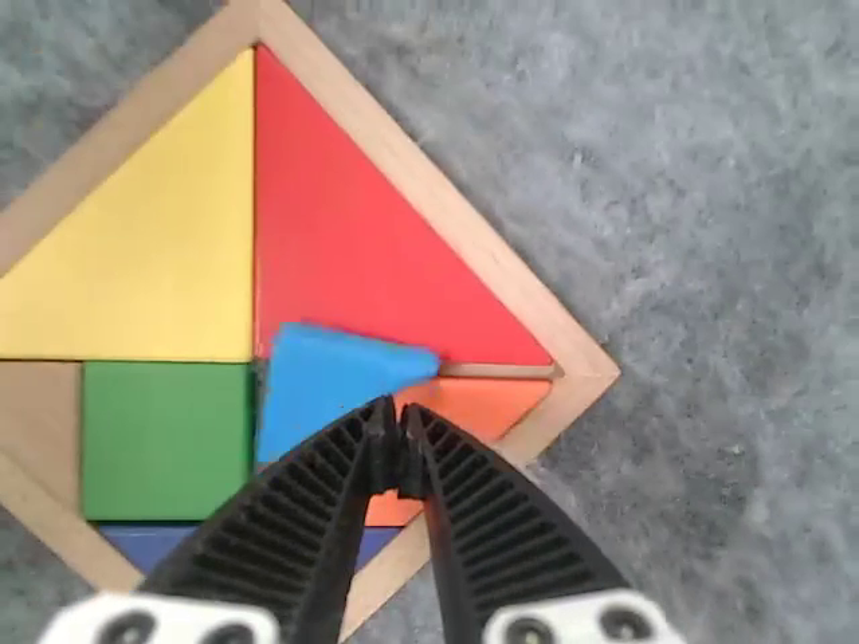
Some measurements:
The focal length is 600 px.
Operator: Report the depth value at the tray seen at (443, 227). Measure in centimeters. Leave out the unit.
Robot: 14.1
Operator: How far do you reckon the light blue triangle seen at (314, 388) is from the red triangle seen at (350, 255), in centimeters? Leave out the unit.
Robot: 3.2
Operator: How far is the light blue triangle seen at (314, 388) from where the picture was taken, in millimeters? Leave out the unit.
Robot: 138
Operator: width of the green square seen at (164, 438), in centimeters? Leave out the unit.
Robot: 3.6
